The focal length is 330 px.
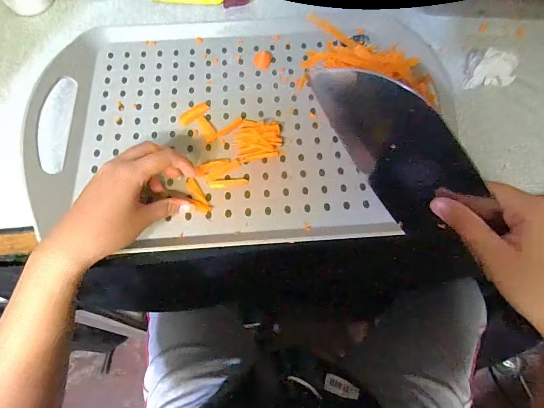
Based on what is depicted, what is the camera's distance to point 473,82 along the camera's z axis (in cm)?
40.0

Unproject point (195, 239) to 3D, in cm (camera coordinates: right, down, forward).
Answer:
(-7.8, 3.6, 33.4)

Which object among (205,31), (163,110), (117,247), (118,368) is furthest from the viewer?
(118,368)

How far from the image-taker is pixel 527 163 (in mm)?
365

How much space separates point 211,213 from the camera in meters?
0.347

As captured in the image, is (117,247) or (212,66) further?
(212,66)

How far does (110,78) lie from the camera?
40.9 centimetres

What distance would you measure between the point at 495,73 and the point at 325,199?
0.849ft

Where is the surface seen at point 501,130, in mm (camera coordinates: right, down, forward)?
(270, -86, 386)

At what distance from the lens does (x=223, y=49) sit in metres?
0.426

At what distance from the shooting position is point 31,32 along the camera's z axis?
0.441m

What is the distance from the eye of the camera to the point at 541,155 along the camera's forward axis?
0.367m

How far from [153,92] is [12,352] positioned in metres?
0.299

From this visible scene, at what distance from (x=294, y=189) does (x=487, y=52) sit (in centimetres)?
28.2

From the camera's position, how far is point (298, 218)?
1.132 ft

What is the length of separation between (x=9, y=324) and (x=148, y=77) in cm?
30.3

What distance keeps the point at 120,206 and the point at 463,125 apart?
387mm

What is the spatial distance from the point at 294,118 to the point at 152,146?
167 millimetres

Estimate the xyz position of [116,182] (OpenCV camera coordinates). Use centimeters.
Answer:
(-13.4, -1.8, 28.1)

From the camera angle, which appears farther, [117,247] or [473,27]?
[473,27]

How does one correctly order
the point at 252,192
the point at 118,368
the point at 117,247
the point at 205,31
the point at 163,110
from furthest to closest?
1. the point at 118,368
2. the point at 205,31
3. the point at 163,110
4. the point at 252,192
5. the point at 117,247

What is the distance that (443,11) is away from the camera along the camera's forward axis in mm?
437

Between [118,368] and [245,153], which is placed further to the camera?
[118,368]
